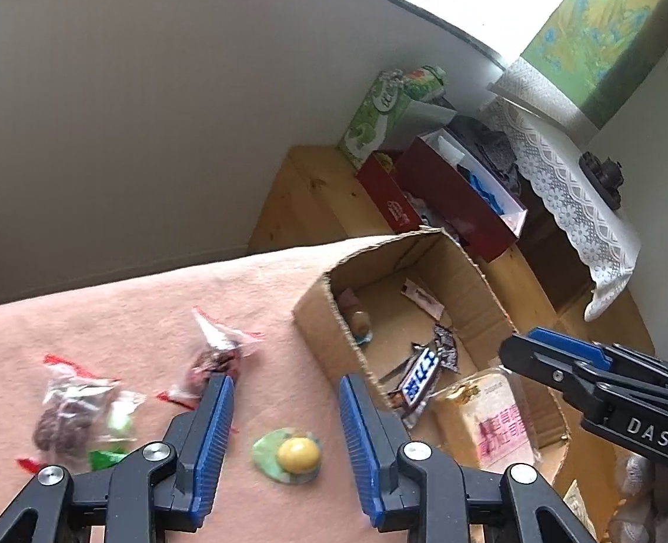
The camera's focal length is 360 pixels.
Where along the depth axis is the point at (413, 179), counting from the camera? The point at (413, 179) sits about 79.6 centimeters away.
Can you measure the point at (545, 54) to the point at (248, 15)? Roughly 92.8 centimeters.
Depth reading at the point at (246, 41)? Close to 52.7 centimeters.
